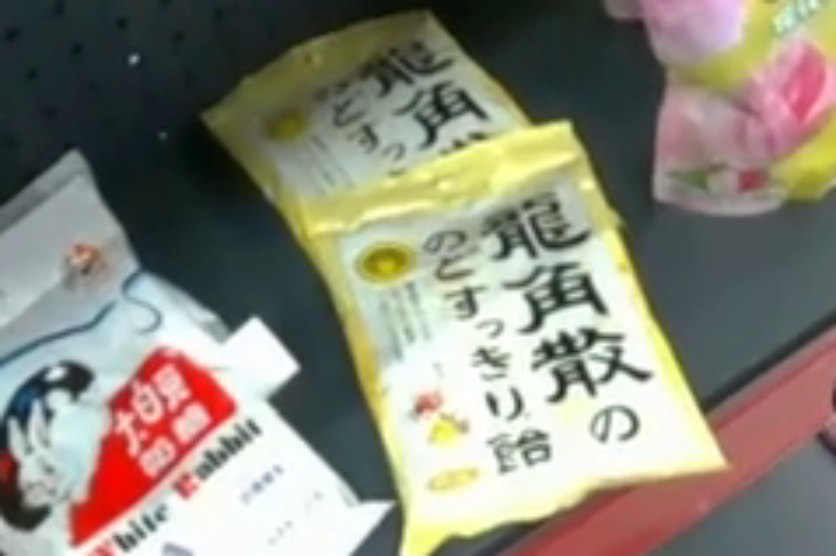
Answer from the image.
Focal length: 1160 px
Operator: For this image, determine the depth of the yellow sachet at pixel (533, 403). Round it. Answer in a sentence.
Robot: The depth is 47 cm.
Operator: Do you know how wide the yellow sachet at pixel (533, 403) is? Round it. Tell me briefly.
Robot: Something like 12 cm.
